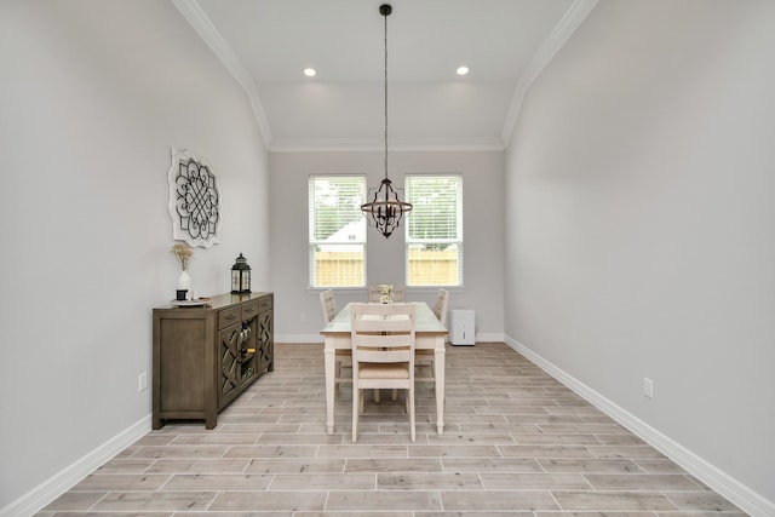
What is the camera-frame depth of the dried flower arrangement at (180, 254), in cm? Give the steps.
Edges: (182, 241), (182, 271)
Real size parallel to the image plane ~ 23.5 cm
Size in the image = 271 - 241 = 30 px
Focal length ~ 350 px
Distance from the camera = focal length * real size / size in the image = 350 * 23.5 / 30 = 274.2 cm
